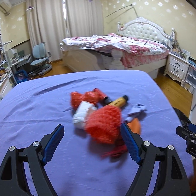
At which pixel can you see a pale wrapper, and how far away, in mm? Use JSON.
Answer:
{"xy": [137, 111], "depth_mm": 203}

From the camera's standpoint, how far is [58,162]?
136 millimetres

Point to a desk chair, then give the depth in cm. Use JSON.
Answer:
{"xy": [40, 59], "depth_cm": 194.1}

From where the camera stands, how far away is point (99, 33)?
2.745 metres

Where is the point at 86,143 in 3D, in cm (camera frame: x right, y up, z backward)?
(-2.2, -9.3, -17.2)

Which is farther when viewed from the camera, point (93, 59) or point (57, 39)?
point (57, 39)

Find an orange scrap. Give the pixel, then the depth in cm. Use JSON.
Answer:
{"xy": [135, 127], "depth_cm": 16.4}

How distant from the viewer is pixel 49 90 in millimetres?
325

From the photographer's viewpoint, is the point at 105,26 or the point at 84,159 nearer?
the point at 84,159

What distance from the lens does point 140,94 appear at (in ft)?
0.912

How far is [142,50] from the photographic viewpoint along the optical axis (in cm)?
83.6

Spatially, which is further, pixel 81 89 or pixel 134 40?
pixel 134 40

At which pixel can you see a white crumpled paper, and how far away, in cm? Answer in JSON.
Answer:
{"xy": [82, 115], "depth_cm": 18.4}

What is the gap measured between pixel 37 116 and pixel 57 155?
14.0 centimetres

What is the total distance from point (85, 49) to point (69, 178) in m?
1.199

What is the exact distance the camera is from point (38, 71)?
1934 mm

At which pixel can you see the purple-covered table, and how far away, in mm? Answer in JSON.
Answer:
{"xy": [30, 113], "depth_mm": 236}

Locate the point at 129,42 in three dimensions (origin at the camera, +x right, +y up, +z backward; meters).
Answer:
(0.420, 0.724, -1.006)

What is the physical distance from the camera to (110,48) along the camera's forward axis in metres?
0.664

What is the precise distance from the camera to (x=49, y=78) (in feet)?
1.343

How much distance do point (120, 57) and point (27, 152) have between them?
781mm

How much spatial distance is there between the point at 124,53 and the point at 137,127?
699 mm

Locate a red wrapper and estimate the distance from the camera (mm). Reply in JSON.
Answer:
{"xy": [87, 96], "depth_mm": 238}
